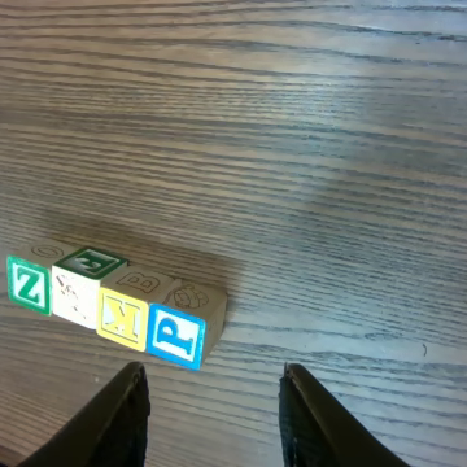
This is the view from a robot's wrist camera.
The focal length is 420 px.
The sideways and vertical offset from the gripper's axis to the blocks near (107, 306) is 5.4 cm to the left and 5.3 cm down.
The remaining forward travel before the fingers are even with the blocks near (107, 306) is 10.7 cm.
